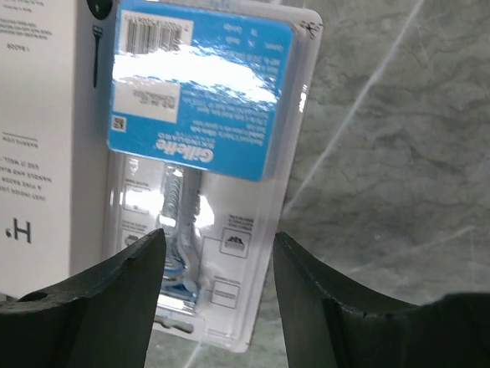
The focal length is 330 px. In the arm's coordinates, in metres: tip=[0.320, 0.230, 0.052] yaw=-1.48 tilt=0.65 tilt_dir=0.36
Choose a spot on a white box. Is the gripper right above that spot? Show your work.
White box: pixel (41, 104)
Going straight down, the gripper lands at: (233, 214)
Gap right in the picture ~ -0.083 m
Gap up in the picture ~ 0.060 m
Picture right, in the arm's axes = (cos(yaw), sin(yaw)) = (cos(-1.48), sin(-1.48)) = (0.091, -0.996)
Picture up, in the arm's axes = (-sin(yaw), cos(yaw)) = (0.996, 0.091)
Move = gap right * picture right + gap up * picture up = -0.083 * (0.091, -0.996) + 0.060 * (0.996, 0.091) = (0.052, 0.088) m
New position = tip + move = (0.320, 0.230) + (0.052, 0.088) = (0.372, 0.318) m
Distance to move = sqrt(0.052**2 + 0.088**2) = 0.102 m
Lined up (within 0.02 m)? 0.102 >= 0.02, so no
